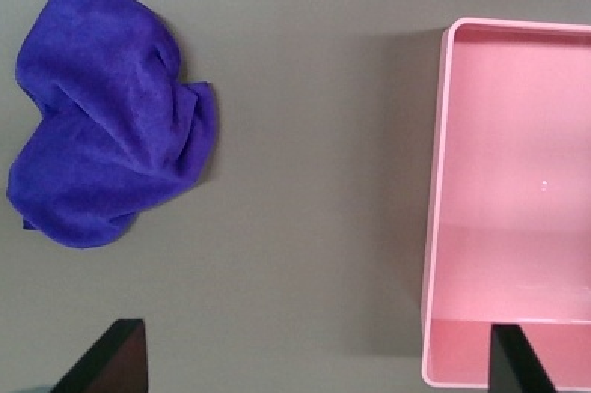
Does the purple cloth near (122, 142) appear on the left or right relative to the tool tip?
left

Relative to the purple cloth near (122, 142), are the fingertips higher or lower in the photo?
lower

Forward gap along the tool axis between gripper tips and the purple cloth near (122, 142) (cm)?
roughly 37.5 cm

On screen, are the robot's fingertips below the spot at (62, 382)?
no

